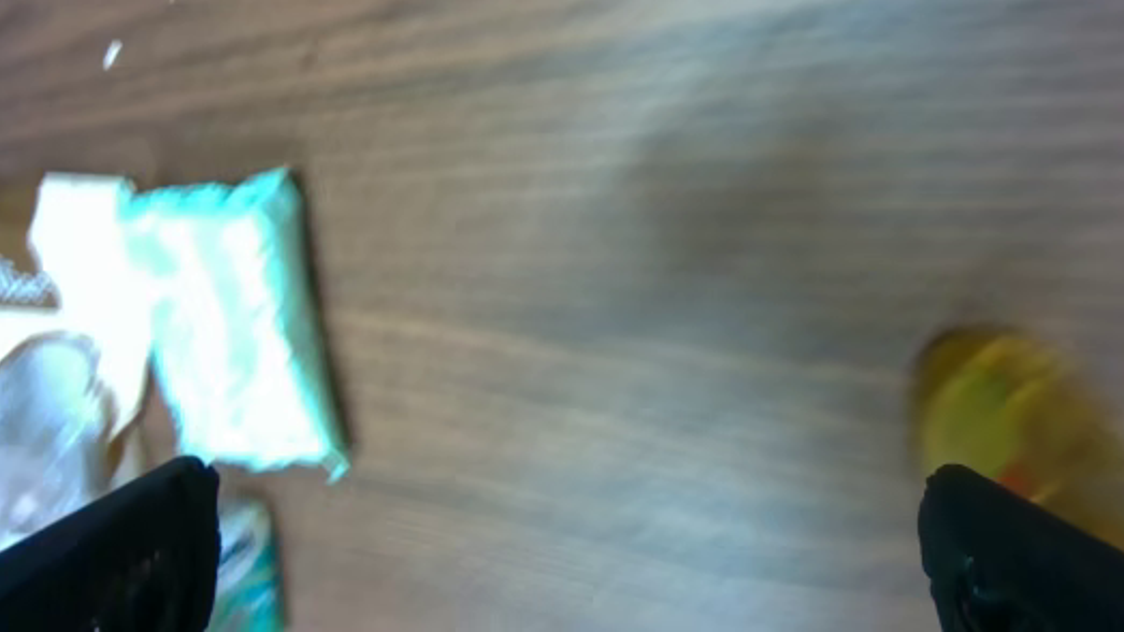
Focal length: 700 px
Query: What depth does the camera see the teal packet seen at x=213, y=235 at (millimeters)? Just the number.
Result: 258
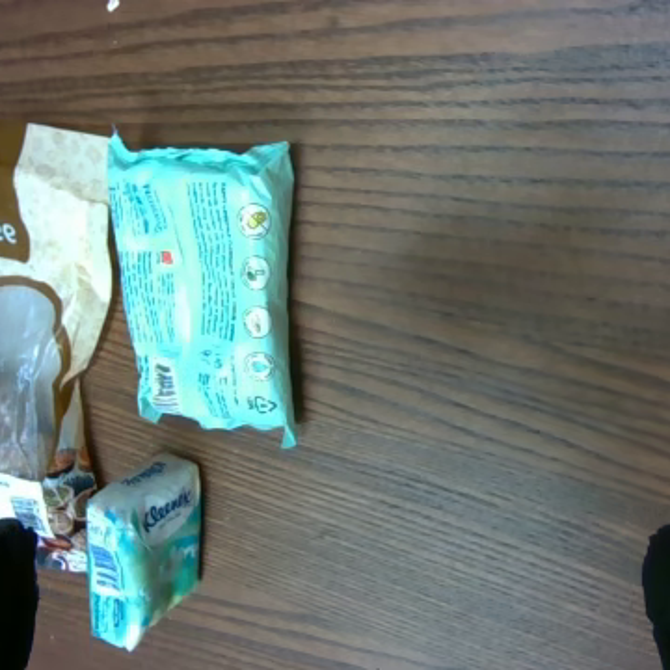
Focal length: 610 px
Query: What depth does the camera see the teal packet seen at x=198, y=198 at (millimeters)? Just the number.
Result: 225
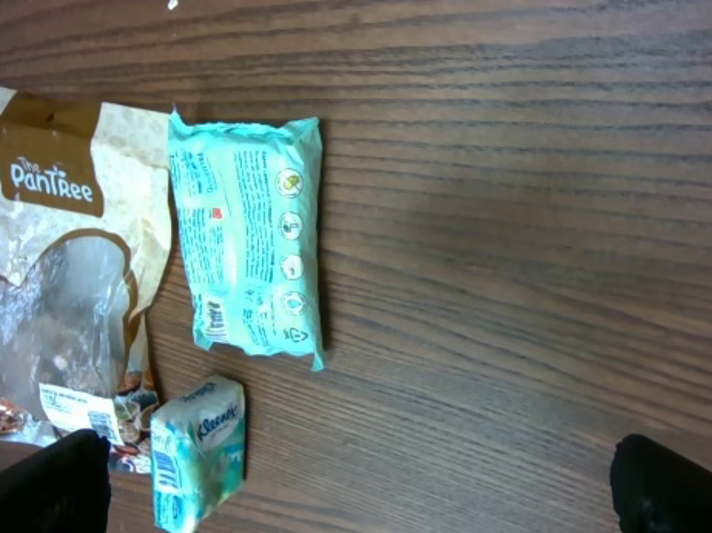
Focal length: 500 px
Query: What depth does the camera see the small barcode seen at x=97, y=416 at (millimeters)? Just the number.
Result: 295
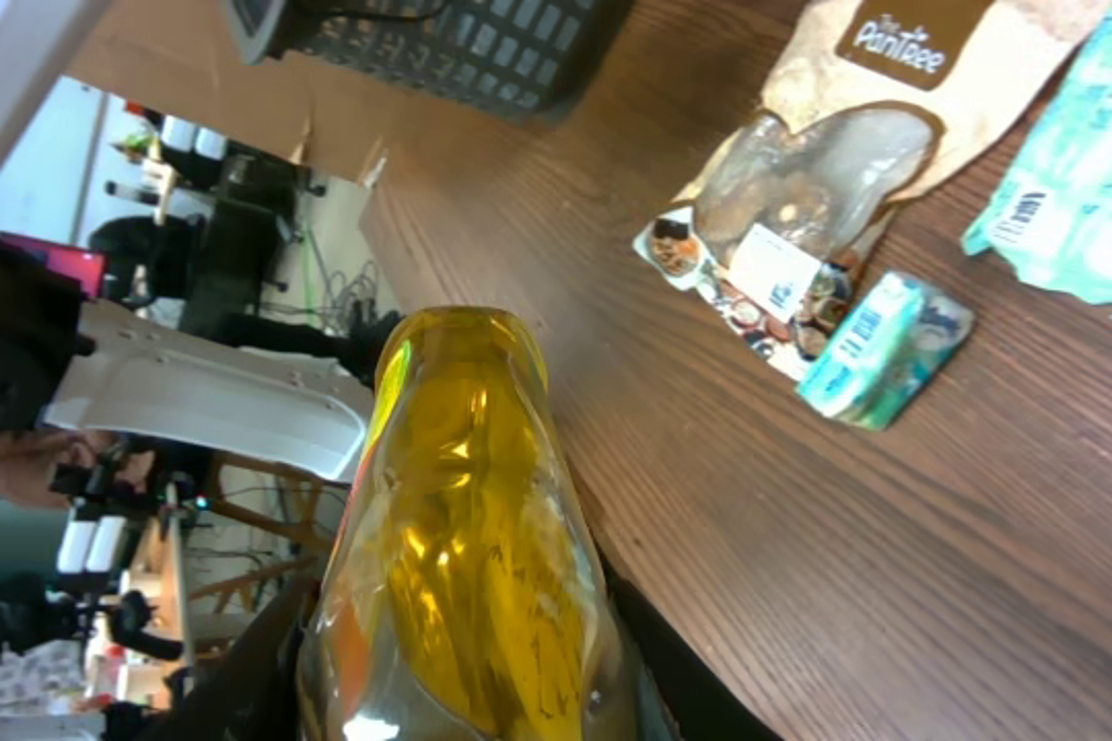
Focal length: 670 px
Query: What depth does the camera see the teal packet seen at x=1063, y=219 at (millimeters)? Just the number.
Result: 283
